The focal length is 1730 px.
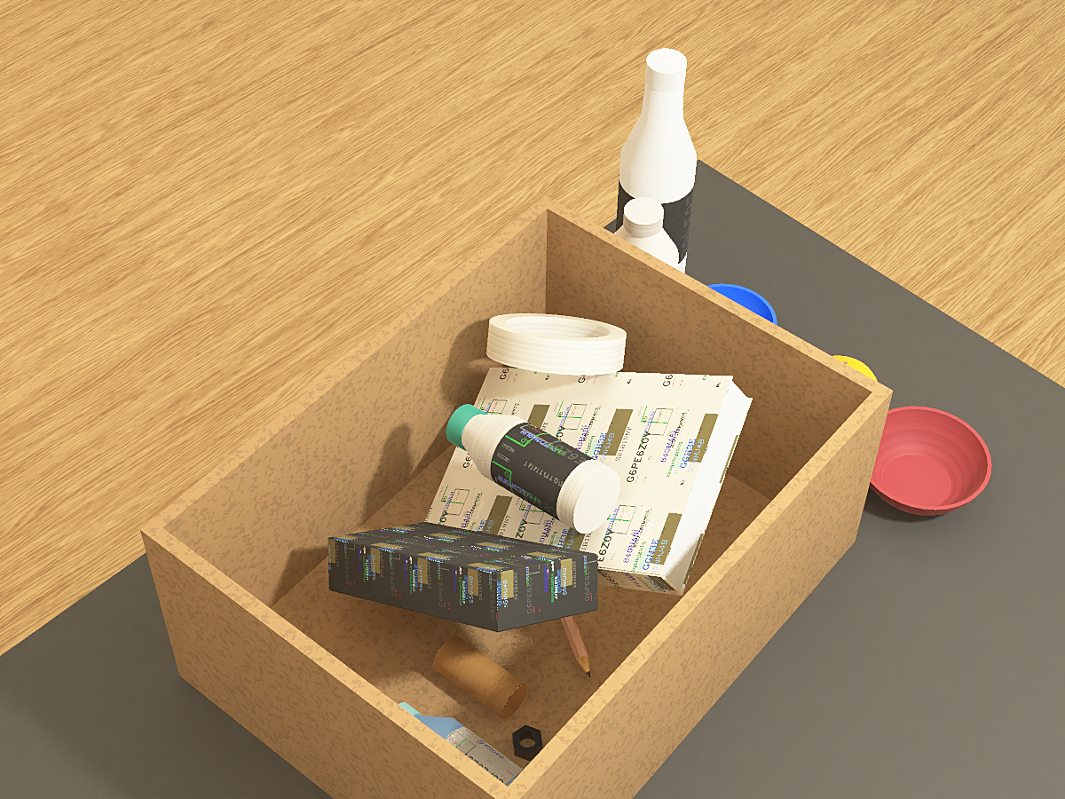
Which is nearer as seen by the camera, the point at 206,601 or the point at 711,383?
the point at 206,601

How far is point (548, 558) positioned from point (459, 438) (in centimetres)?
12.9

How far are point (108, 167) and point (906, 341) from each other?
1828mm

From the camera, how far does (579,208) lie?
9.322ft

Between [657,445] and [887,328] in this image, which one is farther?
[887,328]

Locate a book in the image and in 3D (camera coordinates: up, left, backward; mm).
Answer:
[632, 437], at (-26, -68, -1180)

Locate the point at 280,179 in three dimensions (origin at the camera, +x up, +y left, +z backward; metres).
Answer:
(0.366, 0.420, -2.880)

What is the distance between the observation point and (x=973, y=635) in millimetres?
1230

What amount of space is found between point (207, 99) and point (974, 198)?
52.08 inches

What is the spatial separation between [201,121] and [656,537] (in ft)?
6.714

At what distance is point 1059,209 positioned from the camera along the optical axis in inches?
112.22

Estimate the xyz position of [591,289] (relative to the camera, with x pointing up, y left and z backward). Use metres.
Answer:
(0.082, -0.044, -1.294)

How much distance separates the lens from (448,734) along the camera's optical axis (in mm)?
1114

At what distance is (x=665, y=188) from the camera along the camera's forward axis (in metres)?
1.343

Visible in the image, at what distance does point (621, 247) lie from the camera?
1243 mm

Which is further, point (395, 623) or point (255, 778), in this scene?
point (395, 623)

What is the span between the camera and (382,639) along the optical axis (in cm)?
122.0

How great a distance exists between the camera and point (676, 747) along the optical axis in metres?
1.169
